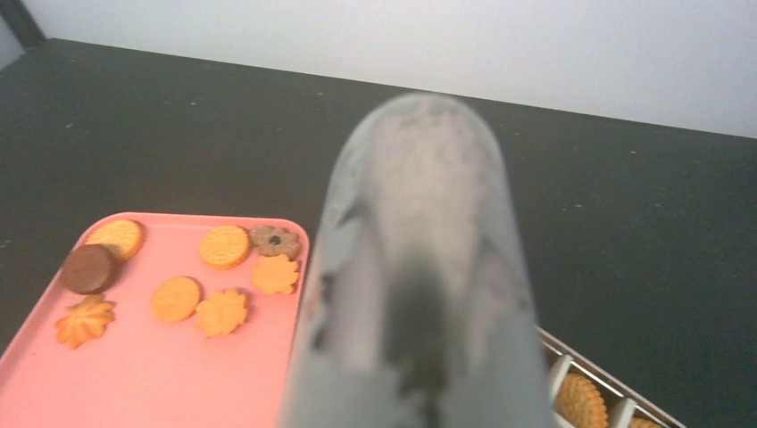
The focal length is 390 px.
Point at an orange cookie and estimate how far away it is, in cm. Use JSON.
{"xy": [174, 300], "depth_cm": 33.1}
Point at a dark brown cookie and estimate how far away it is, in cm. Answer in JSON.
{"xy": [90, 265], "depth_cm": 33.3}
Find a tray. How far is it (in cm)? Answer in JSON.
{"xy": [153, 376], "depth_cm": 29.7}
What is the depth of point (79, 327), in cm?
31.0
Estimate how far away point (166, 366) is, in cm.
30.2
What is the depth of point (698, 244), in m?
0.395
